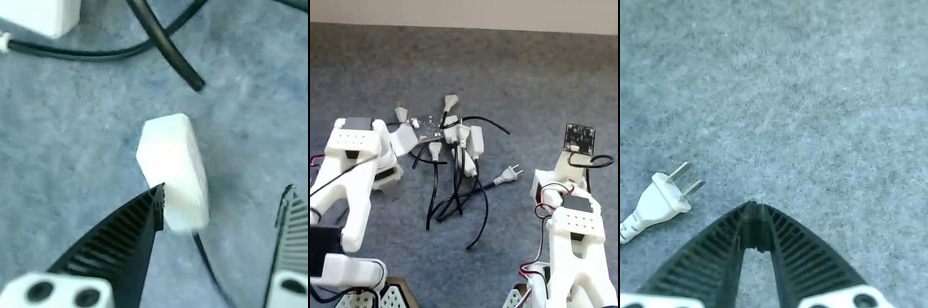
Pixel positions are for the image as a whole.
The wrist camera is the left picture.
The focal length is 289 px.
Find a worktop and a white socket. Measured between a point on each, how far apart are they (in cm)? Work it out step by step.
Worktop: pixel (49, 160), depth ≈ 17.4 cm
White socket: pixel (171, 170), depth ≈ 13.7 cm
Offset in the image plane ≈ 7.3 cm
Depth offset = 17.4 - 13.7 = 3.7 cm
Straight-line distance = √(offset in the image plane² + depth offset²) = √(7.3² + 3.7²) = 8.2 cm
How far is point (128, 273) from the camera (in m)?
0.088
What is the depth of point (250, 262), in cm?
18.4
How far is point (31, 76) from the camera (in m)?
0.156
